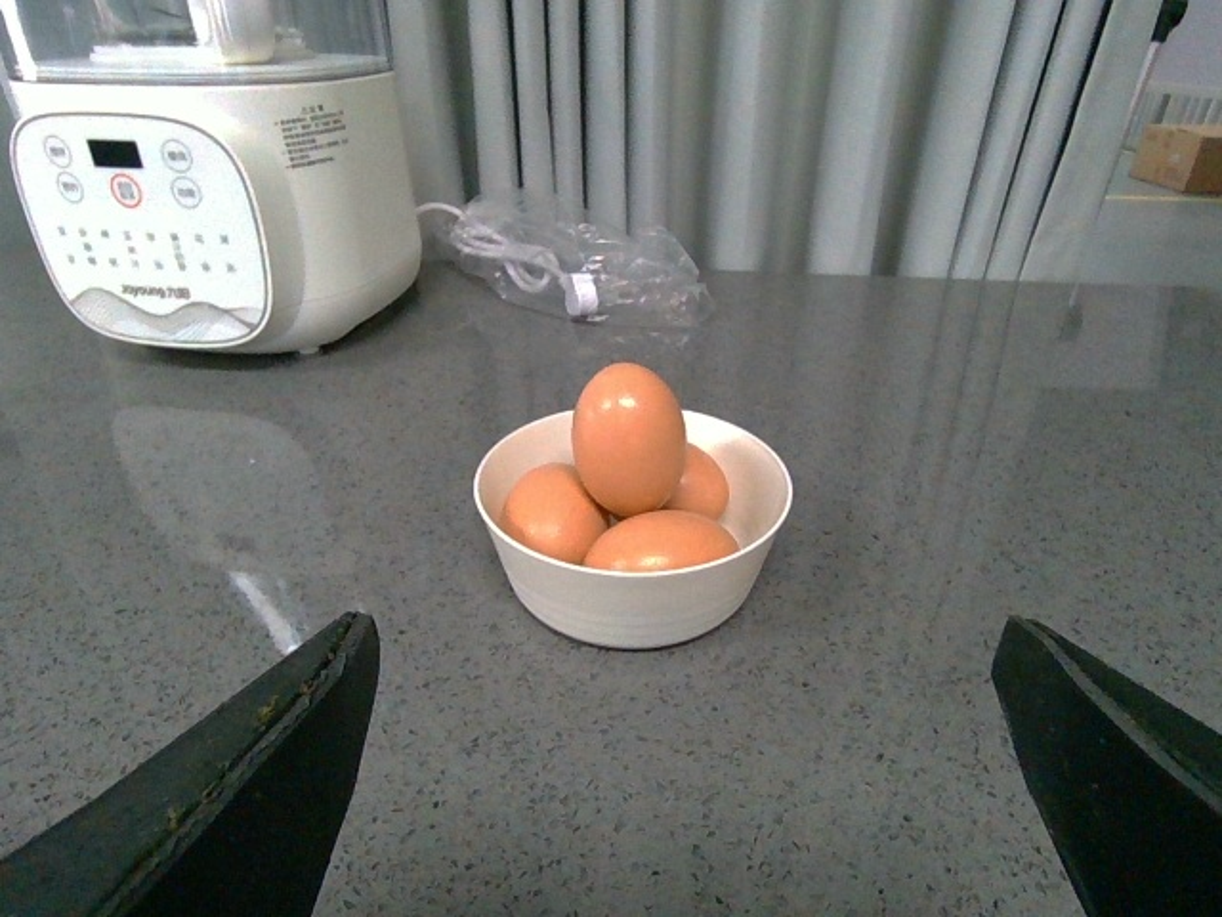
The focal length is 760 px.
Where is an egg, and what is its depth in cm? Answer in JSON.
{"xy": [631, 434], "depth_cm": 26.8}
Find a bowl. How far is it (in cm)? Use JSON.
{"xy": [613, 610], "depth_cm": 25.2}
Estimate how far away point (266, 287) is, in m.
0.441
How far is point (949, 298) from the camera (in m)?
0.626
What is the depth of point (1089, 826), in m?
0.083
